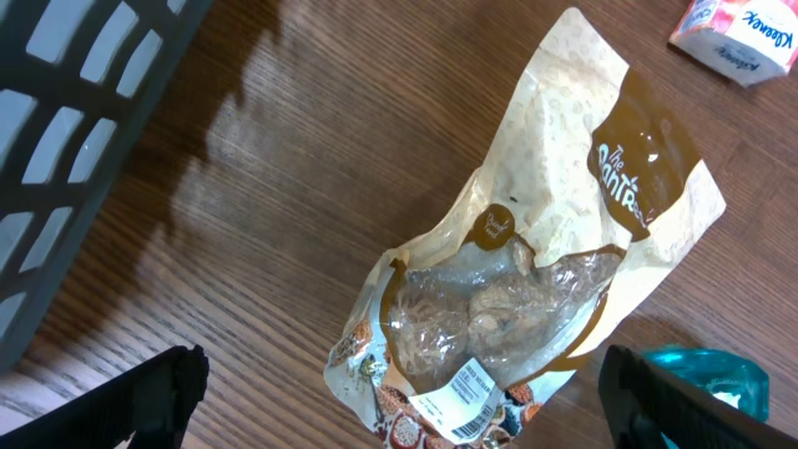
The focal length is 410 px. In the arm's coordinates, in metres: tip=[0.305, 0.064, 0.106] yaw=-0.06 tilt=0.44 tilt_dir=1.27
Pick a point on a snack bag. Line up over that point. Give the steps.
Snack bag: pixel (491, 301)
Where the gripper would land: (377, 295)
Offset right in the picture ≈ 0.052 m
Offset up in the picture ≈ -0.003 m
Picture right, in the arm's axes = (cos(yaw), sin(yaw)) = (cos(-0.06), sin(-0.06)) = (0.998, -0.060)
Picture up, in the arm's axes = (-sin(yaw), cos(yaw)) = (0.060, 0.998)
Move = offset right · picture right + offset up · picture up = 0.052 · (0.998, -0.060) + (-0.003) · (0.060, 0.998) = (0.052, -0.006) m
New position = tip + move = (0.305, 0.064) + (0.052, -0.006) = (0.357, 0.058) m
Length of the move = √(0.052² + (-0.006)²) = 0.052 m
Lined up already (within 0.02 m)? 0.052 ≥ 0.02, so no
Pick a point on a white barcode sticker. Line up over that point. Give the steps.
White barcode sticker: pixel (458, 407)
Where the gripper would land: (377, 295)
Offset right in the picture ≈ 0.039 m
Offset up in the picture ≈ -0.057 m
Picture right, in the arm's axes = (cos(yaw), sin(yaw)) = (cos(-0.06), sin(-0.06)) = (0.998, -0.060)
Picture up, in the arm's axes = (-sin(yaw), cos(yaw)) = (0.060, 0.998)
Move = offset right · picture right + offset up · picture up = 0.039 · (0.998, -0.060) + (-0.057) · (0.060, 0.998) = (0.036, -0.059) m
New position = tip + move = (0.305, 0.064) + (0.036, -0.059) = (0.341, 0.005) m
Length of the move = √(0.036² + (-0.059)²) = 0.069 m
Lined up already (within 0.02 m)? 0.069 ≥ 0.02, so no
